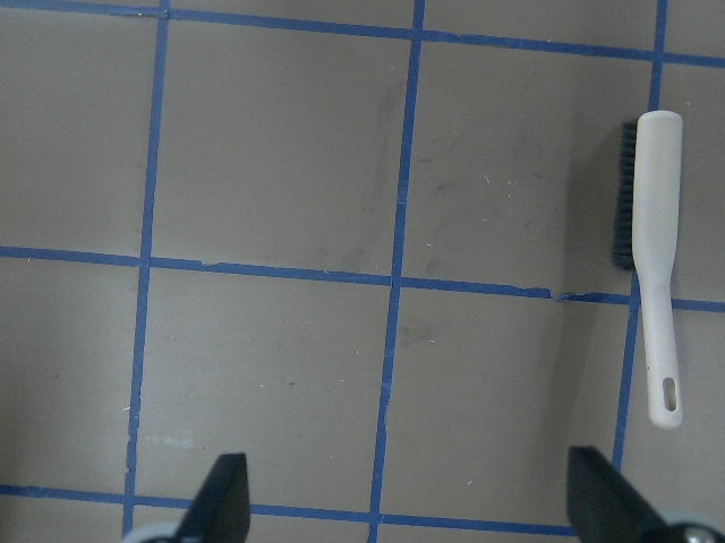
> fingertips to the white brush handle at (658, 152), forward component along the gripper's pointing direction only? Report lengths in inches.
12.4 in forward.
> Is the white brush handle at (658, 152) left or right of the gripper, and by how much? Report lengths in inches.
9.5 in right, more or less.
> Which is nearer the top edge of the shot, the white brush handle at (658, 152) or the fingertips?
The white brush handle at (658, 152) is nearer the top of the shot than the fingertips.
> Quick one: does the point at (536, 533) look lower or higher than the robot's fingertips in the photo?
In the photo, the point at (536, 533) appears lower than the robot's fingertips.
